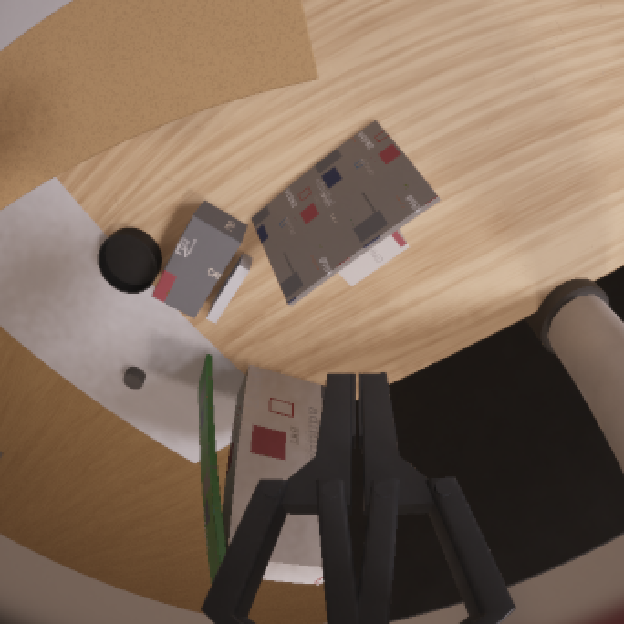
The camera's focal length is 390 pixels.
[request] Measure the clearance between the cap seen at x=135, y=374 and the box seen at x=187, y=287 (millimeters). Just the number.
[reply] 124
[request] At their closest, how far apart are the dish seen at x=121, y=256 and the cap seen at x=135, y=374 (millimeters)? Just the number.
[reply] 105
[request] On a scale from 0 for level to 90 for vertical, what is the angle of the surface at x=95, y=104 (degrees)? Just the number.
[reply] 0
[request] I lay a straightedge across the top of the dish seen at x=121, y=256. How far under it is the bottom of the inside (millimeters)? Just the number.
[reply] 12
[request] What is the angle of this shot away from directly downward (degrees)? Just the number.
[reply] 35
